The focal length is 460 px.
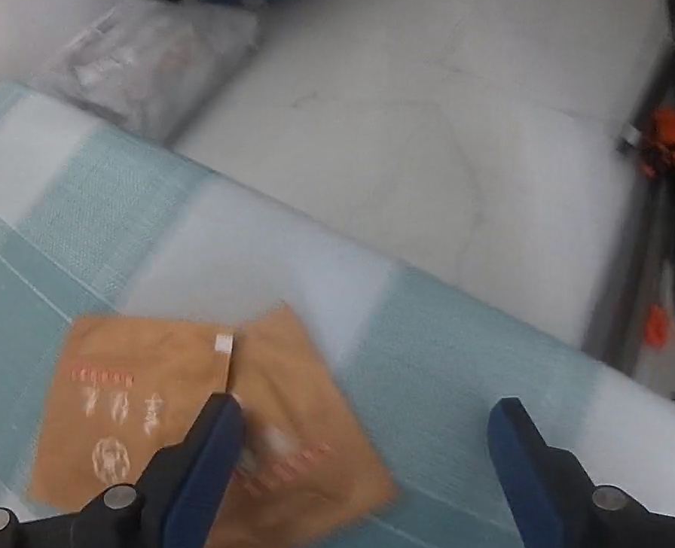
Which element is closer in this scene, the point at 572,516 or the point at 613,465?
the point at 572,516

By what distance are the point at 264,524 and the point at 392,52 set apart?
3.125 ft

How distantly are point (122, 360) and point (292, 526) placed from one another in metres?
0.068

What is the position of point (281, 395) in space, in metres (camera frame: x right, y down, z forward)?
(-0.016, 0.033, 0.123)

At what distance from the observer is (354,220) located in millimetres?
684

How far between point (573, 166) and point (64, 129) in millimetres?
781

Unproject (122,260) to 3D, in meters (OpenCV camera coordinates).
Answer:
(-0.076, -0.005, 0.151)

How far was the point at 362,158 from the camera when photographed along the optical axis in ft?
2.437

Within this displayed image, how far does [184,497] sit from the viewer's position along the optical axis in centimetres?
7.7

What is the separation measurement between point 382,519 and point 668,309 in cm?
66.1

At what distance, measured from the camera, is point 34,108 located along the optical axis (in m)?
0.198

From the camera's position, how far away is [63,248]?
0.509ft

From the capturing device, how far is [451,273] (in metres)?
0.637

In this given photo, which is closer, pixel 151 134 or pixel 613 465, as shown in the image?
pixel 613 465

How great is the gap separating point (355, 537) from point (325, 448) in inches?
1.02

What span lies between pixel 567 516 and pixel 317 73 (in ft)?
2.970

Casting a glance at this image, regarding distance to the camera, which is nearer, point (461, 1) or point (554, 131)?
point (554, 131)

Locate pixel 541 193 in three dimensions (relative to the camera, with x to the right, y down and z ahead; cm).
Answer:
(33.2, -13.5, 70.3)

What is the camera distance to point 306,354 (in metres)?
0.129

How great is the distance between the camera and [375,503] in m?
0.111

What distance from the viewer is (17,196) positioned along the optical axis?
17.0 cm

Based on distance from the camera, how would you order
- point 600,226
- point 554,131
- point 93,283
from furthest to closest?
point 554,131
point 600,226
point 93,283

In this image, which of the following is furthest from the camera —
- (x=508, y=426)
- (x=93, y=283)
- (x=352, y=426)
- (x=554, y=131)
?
(x=554, y=131)
